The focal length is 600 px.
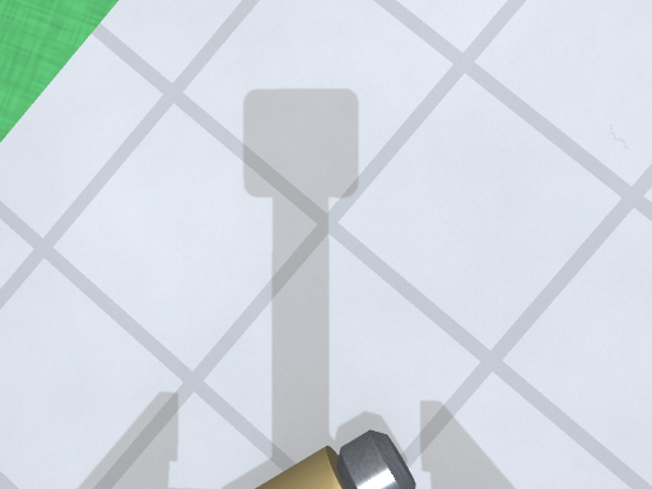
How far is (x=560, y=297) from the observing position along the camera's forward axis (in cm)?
15.6

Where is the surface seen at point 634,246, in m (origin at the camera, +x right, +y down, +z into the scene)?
(0.078, 0.001, 0.156)

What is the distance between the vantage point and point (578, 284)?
0.511 feet

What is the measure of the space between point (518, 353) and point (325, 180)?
0.220ft

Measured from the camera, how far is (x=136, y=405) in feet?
0.52

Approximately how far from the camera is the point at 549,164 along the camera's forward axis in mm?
158

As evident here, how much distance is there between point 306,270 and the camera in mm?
158

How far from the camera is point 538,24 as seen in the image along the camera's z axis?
0.527ft

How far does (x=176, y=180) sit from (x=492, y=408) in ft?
0.34

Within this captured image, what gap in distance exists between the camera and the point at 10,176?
16.3 centimetres

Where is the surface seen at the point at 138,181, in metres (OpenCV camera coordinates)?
(-0.051, -0.017, 0.161)

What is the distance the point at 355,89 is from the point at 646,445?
11.7 centimetres

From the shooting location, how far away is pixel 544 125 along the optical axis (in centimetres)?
15.9

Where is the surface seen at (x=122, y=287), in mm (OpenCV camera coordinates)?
(-55, 12, 160)

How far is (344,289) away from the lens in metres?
0.16
